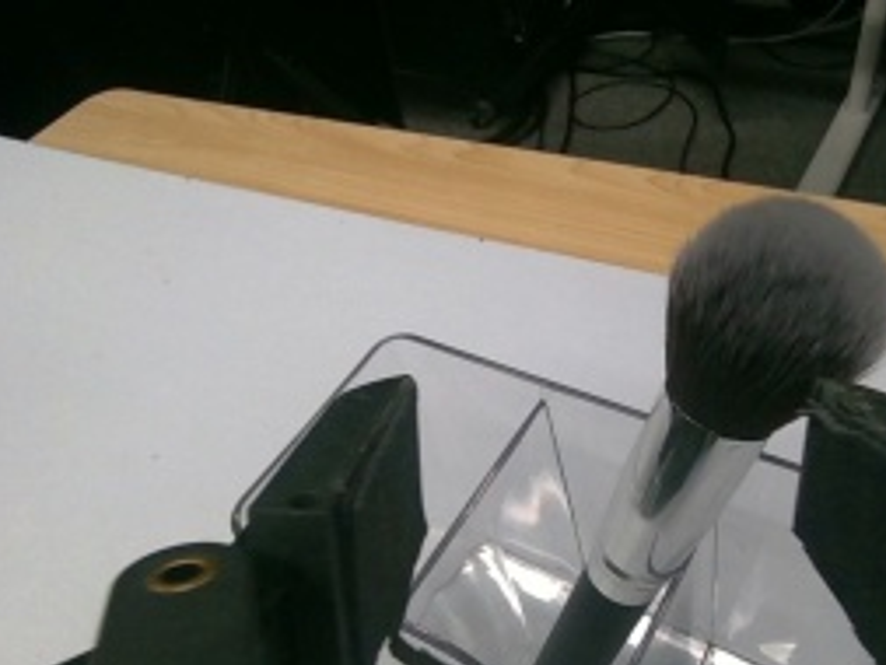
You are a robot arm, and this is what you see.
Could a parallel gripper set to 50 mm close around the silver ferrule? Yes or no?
Yes
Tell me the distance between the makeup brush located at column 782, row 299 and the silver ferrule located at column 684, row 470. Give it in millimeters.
39 mm
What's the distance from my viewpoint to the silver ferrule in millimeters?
135 mm
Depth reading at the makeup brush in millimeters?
108 mm
